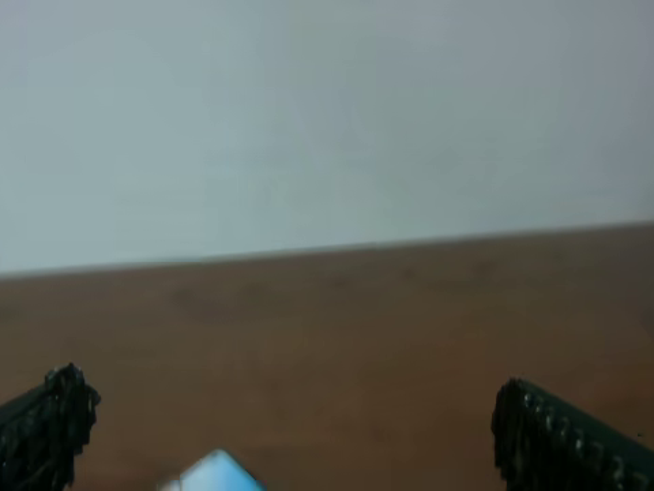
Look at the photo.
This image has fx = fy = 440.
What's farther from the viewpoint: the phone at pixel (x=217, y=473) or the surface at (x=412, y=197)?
The surface at (x=412, y=197), I'd say.
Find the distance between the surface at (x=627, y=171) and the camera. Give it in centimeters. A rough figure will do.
About 76 cm.
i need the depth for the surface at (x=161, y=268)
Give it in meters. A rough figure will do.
The surface at (x=161, y=268) sits about 0.59 m away.
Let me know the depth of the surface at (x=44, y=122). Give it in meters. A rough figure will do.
It's roughly 0.50 m from the lens.
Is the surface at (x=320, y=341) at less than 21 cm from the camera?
No.
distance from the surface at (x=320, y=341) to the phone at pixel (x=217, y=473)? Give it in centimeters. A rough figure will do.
About 18 cm.
